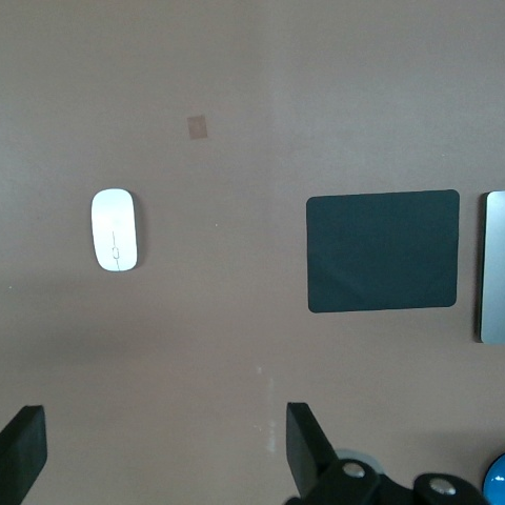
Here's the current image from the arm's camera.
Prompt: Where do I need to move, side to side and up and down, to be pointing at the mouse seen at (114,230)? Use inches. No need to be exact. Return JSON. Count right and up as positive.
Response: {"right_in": -4, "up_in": 2}

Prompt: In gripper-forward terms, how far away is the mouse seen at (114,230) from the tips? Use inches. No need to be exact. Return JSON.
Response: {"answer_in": 15}

